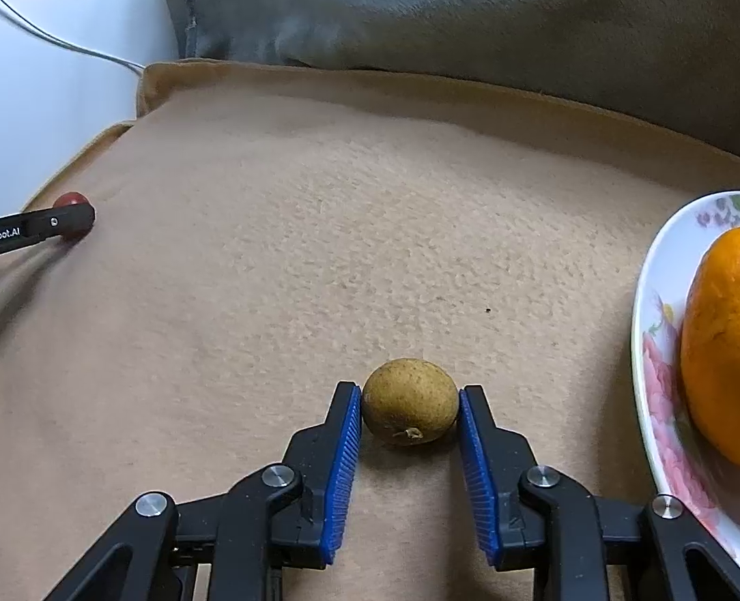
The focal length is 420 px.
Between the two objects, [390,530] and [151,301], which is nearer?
[390,530]

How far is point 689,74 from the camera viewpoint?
0.135m

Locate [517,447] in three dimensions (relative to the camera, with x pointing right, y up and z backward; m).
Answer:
(0.033, -0.034, -0.089)

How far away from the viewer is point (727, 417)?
0.073m

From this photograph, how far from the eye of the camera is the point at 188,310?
0.591 feet

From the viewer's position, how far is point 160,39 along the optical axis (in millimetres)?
326

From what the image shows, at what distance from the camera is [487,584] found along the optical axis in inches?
3.76

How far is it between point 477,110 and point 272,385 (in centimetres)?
18.6

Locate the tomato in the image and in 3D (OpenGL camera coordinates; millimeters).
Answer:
(68, 198), at (-215, 70, -236)

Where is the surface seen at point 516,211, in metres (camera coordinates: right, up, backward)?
(0.065, 0.040, -0.177)

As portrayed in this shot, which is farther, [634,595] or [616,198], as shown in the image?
[616,198]

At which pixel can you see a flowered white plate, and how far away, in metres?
(661, 377), 0.098 metres

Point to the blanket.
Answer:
[332, 241]

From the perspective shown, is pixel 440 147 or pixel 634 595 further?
pixel 440 147

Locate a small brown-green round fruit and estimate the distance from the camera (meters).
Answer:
[410,400], 0.112 meters

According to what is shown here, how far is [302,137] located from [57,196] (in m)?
0.244

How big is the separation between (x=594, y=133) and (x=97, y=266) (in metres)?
0.294

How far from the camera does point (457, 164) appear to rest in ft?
0.668

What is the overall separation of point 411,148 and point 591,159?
96 mm

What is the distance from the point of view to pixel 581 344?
0.135 m

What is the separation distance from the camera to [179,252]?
0.677 ft
